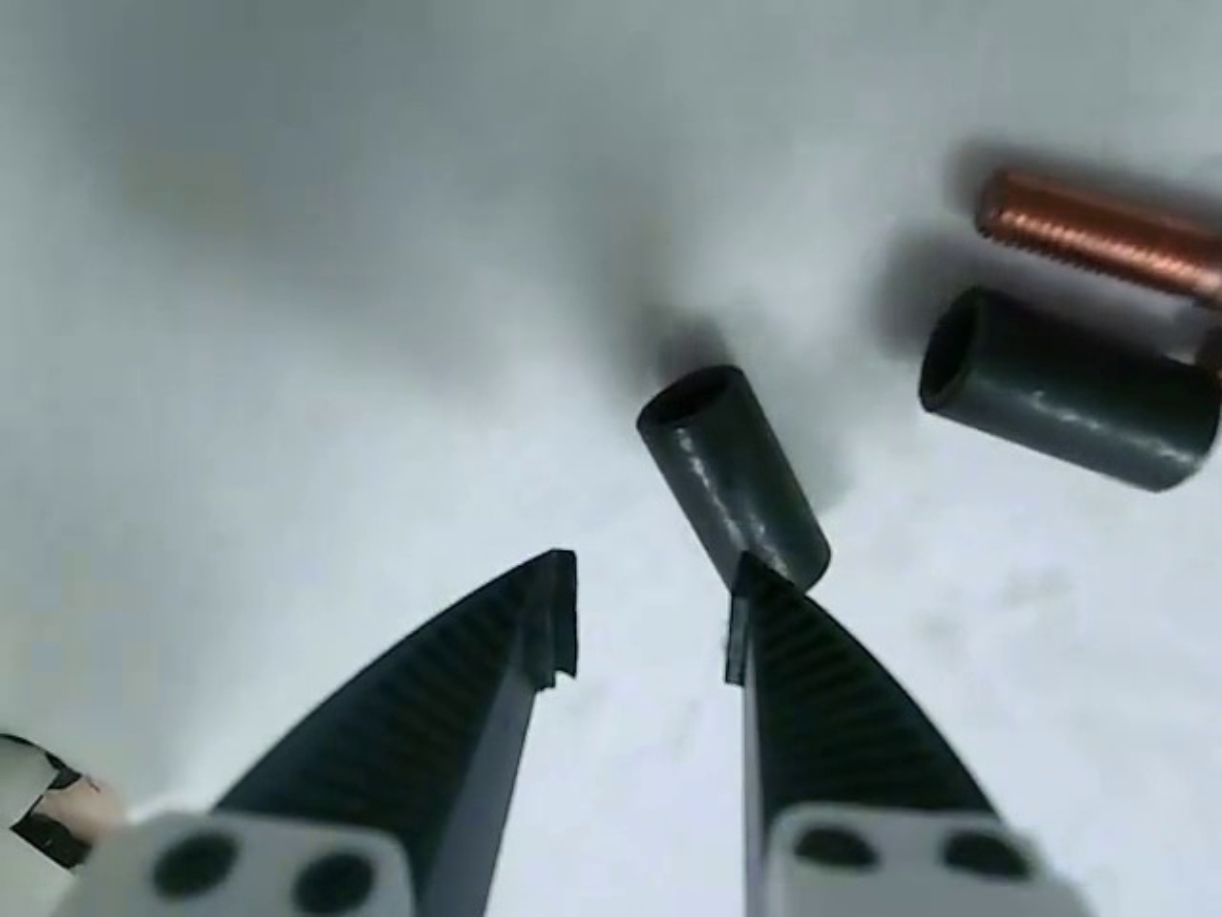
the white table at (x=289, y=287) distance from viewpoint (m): 0.137
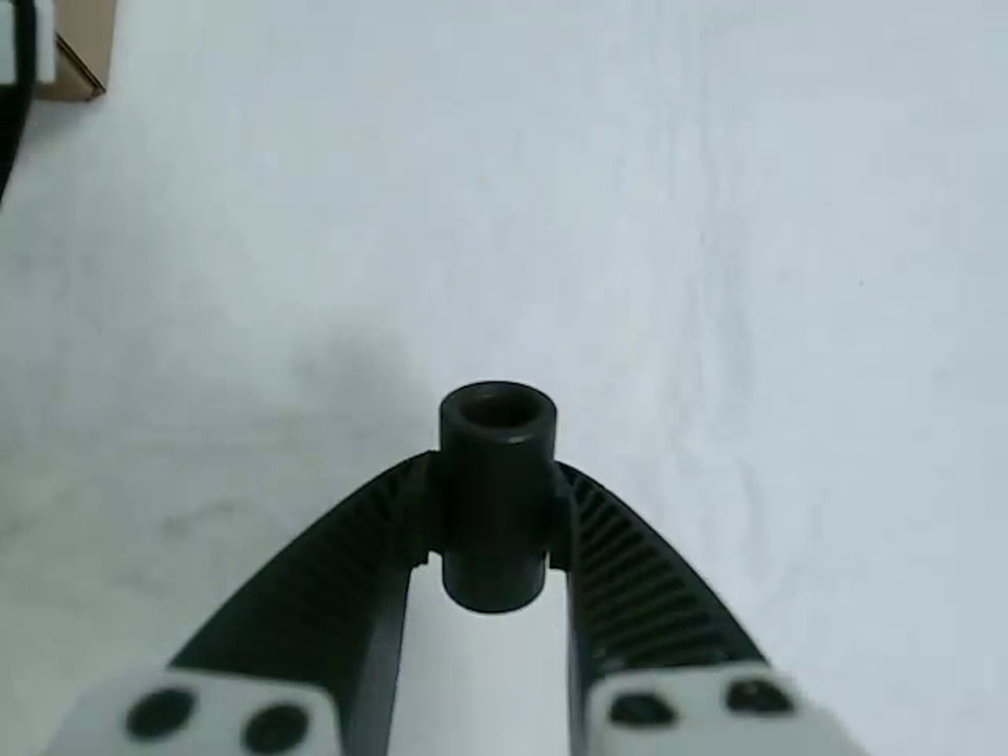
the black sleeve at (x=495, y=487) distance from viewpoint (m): 0.118
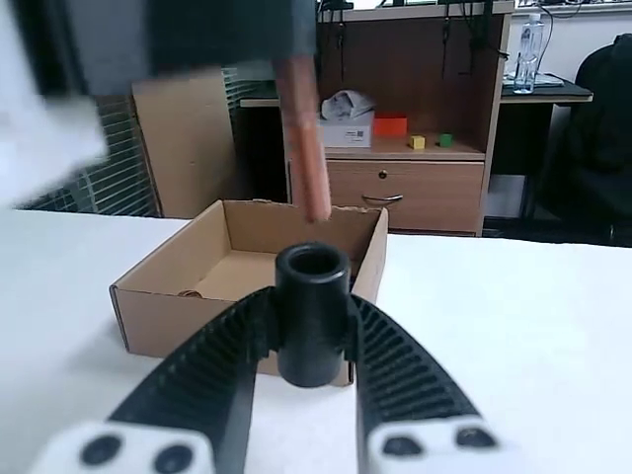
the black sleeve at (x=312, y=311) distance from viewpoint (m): 0.123
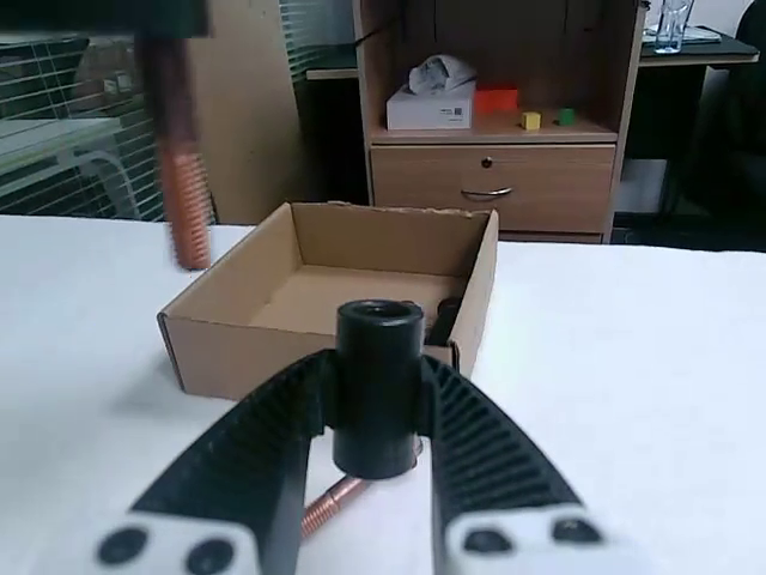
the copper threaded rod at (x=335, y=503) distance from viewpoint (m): 0.220
